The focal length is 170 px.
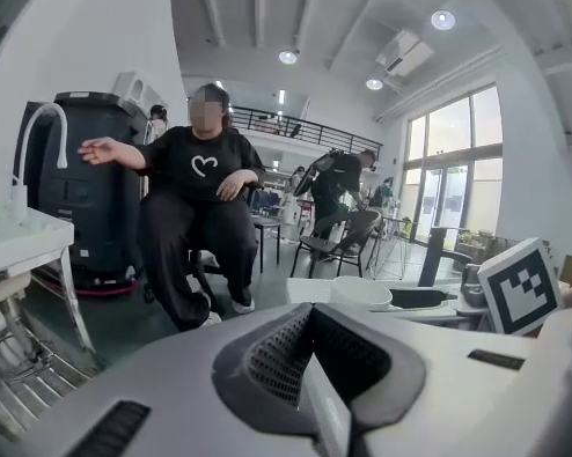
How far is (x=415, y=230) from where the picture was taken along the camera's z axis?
4.388m

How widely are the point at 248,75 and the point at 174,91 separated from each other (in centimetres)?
387.5

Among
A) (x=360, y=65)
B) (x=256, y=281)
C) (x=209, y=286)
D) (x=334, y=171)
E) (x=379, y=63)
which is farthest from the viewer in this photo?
(x=360, y=65)

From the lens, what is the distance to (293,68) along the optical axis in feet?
15.549

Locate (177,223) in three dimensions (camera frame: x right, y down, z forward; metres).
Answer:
(-0.455, -0.016, 0.692)

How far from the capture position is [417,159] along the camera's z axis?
438.0 centimetres

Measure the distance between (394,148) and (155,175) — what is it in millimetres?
6716

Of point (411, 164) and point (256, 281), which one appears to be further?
point (411, 164)

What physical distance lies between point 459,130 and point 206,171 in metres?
5.705

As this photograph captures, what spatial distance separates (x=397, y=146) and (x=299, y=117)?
371.6cm

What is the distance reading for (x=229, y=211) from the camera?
80.6 cm

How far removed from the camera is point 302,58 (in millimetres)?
4521

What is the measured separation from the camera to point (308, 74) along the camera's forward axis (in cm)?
482.7

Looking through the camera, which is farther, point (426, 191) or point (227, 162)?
point (426, 191)

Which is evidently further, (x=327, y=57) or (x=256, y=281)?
(x=327, y=57)

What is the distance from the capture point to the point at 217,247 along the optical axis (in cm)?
76.5

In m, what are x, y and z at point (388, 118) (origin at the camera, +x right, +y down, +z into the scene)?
(3.810, -4.209, 5.263)

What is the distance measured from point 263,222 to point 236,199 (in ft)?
2.146

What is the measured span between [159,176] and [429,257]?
43.24 inches

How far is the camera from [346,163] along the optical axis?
1656mm

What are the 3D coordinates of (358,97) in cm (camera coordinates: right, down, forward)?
(254.2, -482.2, 512.1)

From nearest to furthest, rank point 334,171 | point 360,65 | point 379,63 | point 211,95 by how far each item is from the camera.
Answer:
1. point 211,95
2. point 334,171
3. point 379,63
4. point 360,65

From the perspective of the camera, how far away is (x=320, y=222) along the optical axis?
140.2 centimetres
